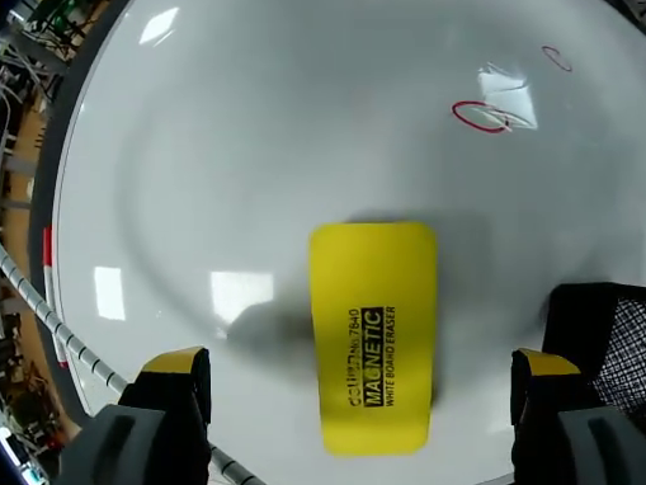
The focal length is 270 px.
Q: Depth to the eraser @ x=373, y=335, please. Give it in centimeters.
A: 9.8 cm
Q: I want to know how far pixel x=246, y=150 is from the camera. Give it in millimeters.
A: 133 mm
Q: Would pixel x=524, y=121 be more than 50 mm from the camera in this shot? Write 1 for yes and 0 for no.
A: 1
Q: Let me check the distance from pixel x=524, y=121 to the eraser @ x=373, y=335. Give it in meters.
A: 0.149 m
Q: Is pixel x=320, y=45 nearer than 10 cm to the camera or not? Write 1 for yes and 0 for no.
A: 0
